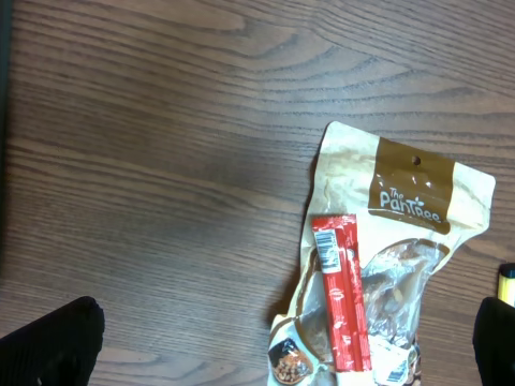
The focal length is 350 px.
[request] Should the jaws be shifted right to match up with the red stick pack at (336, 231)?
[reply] yes
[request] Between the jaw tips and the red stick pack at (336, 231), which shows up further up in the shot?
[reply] the red stick pack at (336, 231)
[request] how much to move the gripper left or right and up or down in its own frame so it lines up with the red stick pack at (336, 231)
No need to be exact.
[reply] 40 mm right, then 67 mm down
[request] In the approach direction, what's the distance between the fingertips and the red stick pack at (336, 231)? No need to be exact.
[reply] 152 mm
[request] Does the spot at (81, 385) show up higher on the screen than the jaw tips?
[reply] no
